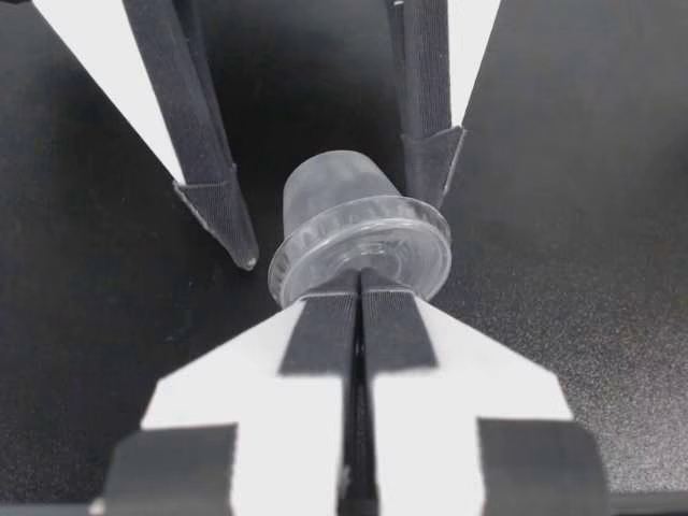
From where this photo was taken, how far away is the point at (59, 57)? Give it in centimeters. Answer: Approximately 19.2 cm.
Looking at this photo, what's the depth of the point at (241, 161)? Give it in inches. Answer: Somewhere near 7.5 in.
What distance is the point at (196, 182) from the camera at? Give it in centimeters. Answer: The camera is 13.7 cm from the point at (196, 182).
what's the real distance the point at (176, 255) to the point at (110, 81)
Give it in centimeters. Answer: It's about 6.9 cm.
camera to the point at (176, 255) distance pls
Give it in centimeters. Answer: Approximately 17.8 cm.
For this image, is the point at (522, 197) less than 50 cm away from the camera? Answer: Yes
